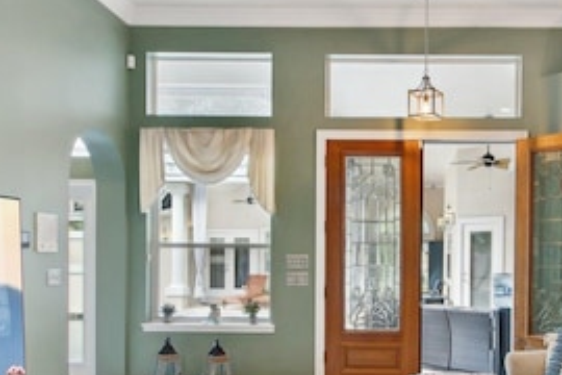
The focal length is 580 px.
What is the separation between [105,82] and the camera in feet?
18.3

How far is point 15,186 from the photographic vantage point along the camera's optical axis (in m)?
4.29

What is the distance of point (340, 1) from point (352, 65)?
60 centimetres

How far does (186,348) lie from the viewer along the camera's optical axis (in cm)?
572

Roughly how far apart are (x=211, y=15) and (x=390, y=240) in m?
2.69

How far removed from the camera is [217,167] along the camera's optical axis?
5726mm

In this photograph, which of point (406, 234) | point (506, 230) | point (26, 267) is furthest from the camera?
point (506, 230)

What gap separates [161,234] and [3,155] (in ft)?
7.01

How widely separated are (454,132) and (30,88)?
11.2 feet

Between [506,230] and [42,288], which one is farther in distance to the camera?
[506,230]

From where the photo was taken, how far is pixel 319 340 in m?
5.49

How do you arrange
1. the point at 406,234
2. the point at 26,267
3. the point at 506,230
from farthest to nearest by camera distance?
the point at 506,230 > the point at 406,234 > the point at 26,267

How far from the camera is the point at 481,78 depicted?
5552 millimetres

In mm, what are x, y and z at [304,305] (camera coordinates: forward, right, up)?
(5577, 255, -1151)

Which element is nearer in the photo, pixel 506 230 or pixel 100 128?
pixel 100 128

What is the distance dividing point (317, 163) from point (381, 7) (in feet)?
5.09

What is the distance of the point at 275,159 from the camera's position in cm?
574

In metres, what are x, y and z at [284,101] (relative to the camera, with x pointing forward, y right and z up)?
(5.78, 0.08, 0.79)

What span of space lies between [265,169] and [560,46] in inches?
119

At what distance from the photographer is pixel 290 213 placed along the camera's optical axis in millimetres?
5688

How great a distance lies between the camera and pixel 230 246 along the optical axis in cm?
607

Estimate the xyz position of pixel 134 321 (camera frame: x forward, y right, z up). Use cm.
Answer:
(585, -136, -133)

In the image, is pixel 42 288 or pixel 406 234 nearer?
pixel 42 288
